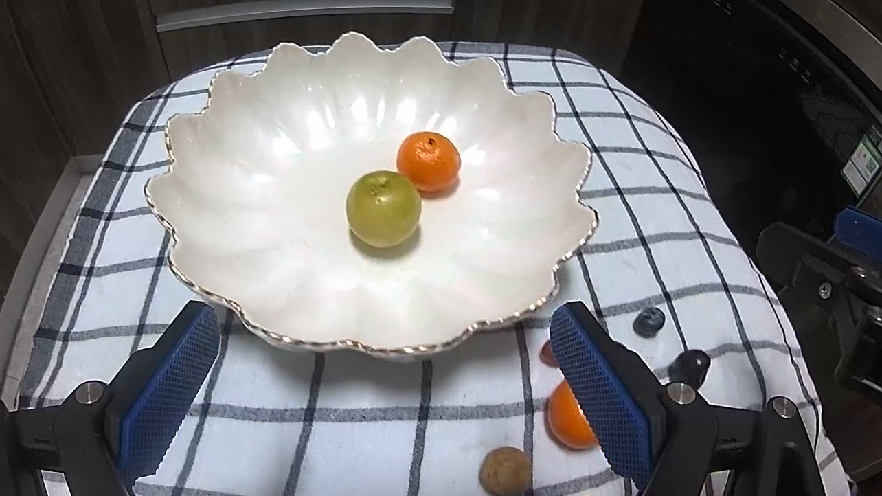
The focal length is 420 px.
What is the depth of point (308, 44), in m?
0.77
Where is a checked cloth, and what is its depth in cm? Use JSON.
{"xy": [311, 481], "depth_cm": 17.5}
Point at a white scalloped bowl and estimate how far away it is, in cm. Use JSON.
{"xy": [250, 195], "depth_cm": 29.7}
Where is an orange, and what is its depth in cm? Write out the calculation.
Location: (429, 158)
Edge pixels: (405, 139), (454, 182)
Size in pixels = sqrt((454 - 405)^2 + (182 - 139)^2) = 65 px
Physical size: about 4.6 cm
Distance = focal length * physical size / size in pixels = 420 * 4.6 / 65 = 29.7 cm
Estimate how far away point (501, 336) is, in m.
0.24
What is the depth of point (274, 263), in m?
0.26
